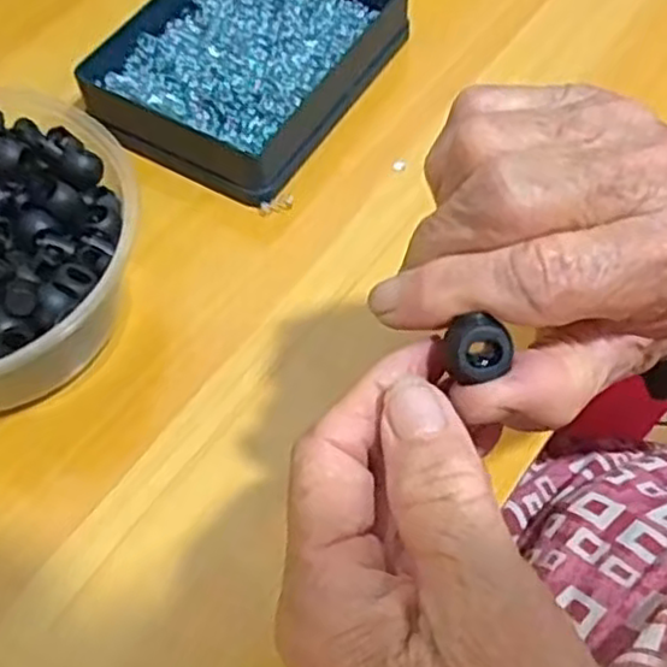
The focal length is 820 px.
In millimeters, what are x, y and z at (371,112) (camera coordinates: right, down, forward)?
(20, -111, 425)

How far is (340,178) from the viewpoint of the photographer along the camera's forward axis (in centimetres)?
40.5

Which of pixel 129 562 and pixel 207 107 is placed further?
pixel 207 107

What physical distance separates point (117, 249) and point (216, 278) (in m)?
0.062

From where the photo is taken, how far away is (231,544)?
1.009ft

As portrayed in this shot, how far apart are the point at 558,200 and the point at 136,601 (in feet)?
0.679

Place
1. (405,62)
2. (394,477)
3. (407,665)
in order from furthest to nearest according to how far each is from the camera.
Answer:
(405,62) → (394,477) → (407,665)

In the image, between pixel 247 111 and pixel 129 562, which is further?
pixel 247 111

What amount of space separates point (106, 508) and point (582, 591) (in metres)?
0.182

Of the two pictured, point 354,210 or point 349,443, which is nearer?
point 349,443

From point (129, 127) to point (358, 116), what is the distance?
11.3 centimetres

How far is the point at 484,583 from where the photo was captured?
0.163 m

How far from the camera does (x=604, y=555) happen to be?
0.298 meters

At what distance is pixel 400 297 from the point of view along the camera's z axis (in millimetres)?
213

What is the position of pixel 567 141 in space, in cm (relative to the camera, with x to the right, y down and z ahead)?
(5.9, -4.8, 20.7)

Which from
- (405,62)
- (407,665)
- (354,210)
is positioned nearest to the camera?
(407,665)

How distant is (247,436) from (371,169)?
155mm

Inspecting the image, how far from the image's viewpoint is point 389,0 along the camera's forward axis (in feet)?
1.460

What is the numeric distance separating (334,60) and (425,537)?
12.01 inches

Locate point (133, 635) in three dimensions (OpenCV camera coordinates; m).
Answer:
(-0.072, 0.108, 0.290)

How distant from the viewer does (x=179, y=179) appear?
40.5 centimetres

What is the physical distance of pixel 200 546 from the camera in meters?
0.307

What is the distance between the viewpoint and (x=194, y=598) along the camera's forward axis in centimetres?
29.8
